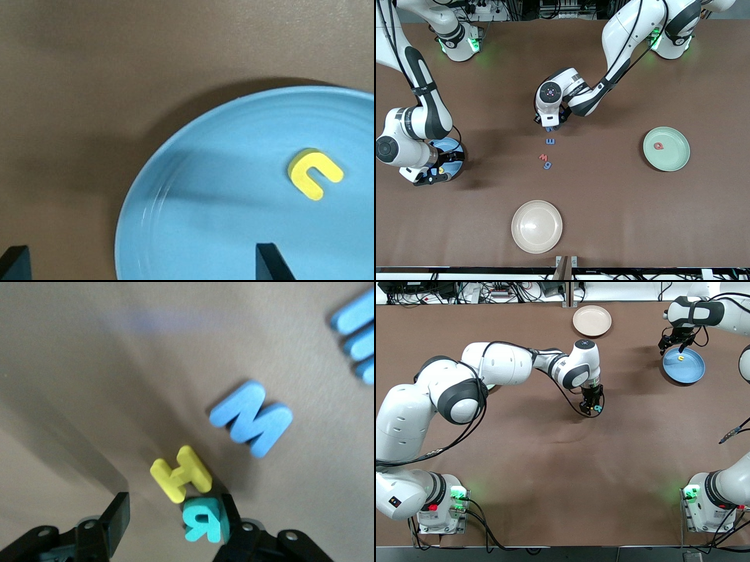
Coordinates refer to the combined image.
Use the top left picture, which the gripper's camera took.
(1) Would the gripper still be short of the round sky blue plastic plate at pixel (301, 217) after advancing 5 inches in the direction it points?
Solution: no
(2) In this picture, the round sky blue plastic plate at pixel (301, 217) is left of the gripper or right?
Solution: right
